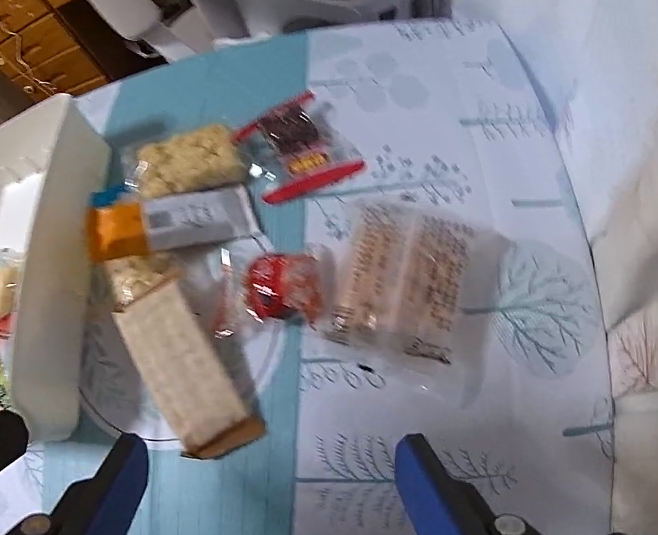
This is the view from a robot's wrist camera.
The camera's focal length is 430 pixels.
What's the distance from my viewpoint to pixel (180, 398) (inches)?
10.3 inches.
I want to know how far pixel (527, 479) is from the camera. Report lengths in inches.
9.1 inches.
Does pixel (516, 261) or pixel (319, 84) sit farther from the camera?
Pixel (319, 84).
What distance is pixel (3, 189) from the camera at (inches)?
16.3 inches.
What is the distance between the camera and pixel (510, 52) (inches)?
14.4 inches.
